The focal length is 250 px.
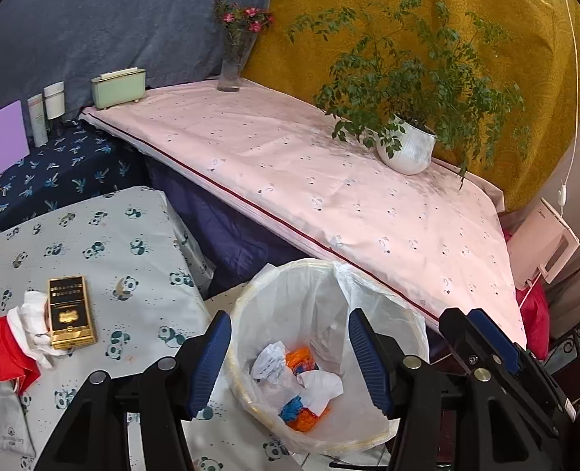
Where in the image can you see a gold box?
(70, 311)

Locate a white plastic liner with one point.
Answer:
(386, 330)

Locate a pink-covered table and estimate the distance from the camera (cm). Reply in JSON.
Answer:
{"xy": [329, 186], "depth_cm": 47.0}

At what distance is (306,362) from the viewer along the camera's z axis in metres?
0.45

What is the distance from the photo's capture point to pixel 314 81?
87.8 cm

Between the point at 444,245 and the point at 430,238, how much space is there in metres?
0.03

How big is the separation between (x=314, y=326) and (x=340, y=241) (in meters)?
0.17

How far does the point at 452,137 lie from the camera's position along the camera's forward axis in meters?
0.43

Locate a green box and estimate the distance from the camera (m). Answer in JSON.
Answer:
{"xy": [119, 88], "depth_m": 0.580}

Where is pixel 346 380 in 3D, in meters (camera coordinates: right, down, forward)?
(0.104, 0.265, 0.403)

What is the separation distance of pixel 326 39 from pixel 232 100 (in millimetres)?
419

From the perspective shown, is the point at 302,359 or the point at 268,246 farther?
the point at 268,246

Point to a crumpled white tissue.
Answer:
(33, 322)

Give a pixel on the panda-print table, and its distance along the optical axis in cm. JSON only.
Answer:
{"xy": [132, 244], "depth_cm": 30.9}

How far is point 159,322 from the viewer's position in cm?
24.2

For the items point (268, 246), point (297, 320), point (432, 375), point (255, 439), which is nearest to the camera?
point (432, 375)

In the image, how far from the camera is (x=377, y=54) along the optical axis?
1.933ft

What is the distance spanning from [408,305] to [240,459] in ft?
0.91

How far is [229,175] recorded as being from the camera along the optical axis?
0.41 m

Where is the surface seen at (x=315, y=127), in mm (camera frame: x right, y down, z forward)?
(76, -325, 709)

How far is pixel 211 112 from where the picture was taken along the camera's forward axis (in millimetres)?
663

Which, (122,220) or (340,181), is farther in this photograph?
(340,181)

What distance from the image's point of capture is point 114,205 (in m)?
0.36
